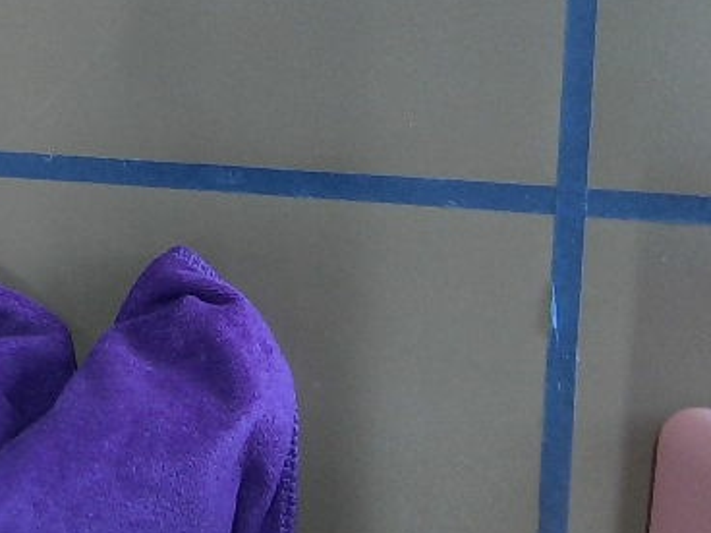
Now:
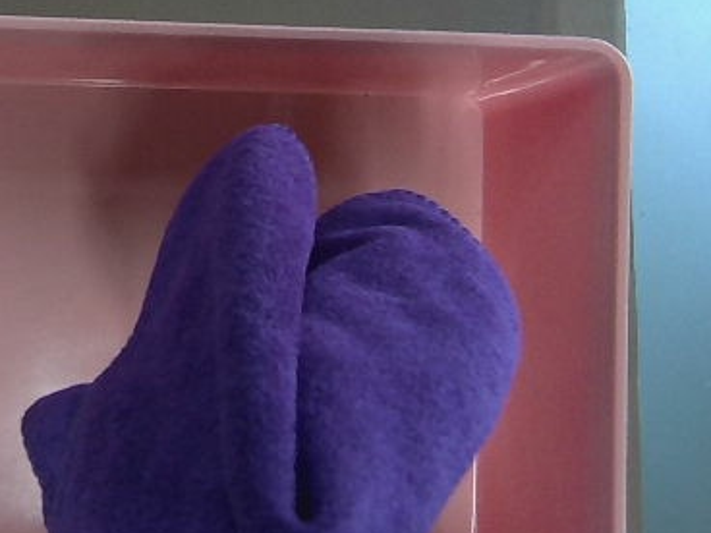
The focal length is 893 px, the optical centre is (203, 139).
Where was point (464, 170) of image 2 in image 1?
out of view
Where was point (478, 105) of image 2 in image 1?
out of view
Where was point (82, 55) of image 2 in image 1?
out of view
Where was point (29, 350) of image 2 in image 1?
out of view
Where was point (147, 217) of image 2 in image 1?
out of view
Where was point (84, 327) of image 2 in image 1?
out of view
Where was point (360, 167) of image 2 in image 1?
out of view
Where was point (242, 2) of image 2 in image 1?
out of view
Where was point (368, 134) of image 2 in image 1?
out of view
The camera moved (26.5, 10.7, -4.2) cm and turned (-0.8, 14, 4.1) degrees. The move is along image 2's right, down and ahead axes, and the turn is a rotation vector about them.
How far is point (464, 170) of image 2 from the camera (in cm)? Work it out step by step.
Match in image 1: out of view, so can't triangulate
Depth ≈ 39.7 cm
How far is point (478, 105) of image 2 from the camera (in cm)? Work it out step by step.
Match in image 1: out of view, so can't triangulate
Depth ≈ 39.8 cm
